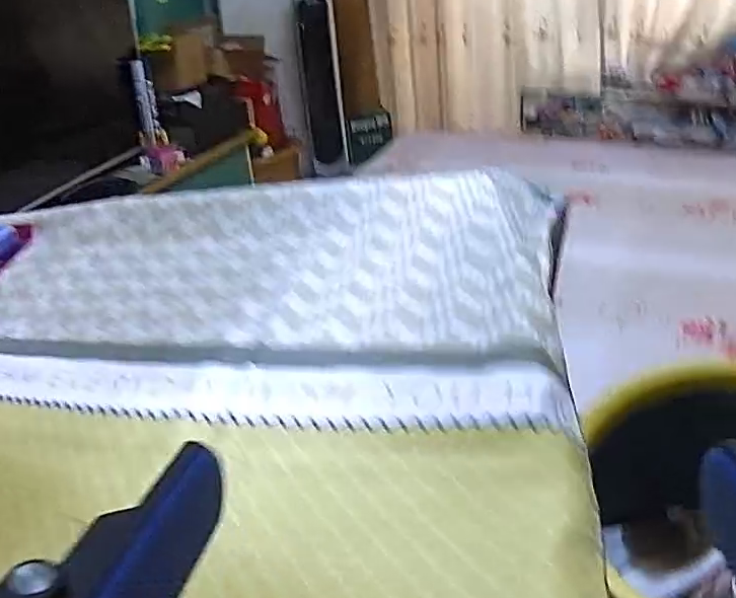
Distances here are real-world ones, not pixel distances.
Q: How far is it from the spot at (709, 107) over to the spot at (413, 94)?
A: 1.43 m
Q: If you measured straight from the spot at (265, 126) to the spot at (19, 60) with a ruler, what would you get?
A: 1.12 m
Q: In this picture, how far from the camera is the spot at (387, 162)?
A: 2.45 m
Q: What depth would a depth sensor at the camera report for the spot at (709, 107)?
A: 2.20 m
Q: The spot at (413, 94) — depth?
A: 2.99 m
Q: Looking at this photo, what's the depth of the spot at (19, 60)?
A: 1.66 m
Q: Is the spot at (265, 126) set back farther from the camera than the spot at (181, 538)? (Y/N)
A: Y
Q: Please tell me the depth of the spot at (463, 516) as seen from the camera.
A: 0.28 m
